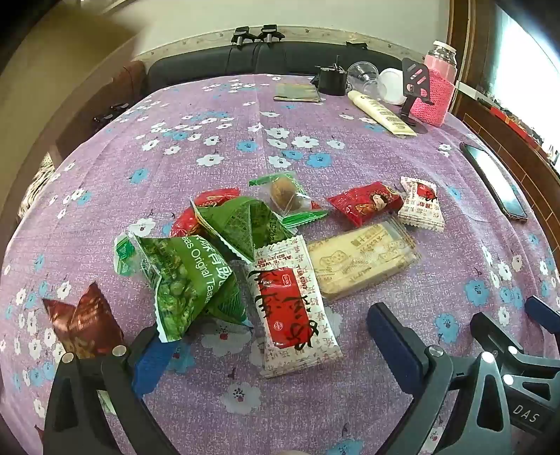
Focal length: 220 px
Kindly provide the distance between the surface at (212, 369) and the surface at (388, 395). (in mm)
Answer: 94 mm
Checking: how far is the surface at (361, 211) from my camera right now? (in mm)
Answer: 143 mm
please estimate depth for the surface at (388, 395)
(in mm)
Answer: 77 mm
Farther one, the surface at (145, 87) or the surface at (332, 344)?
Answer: The surface at (145, 87)
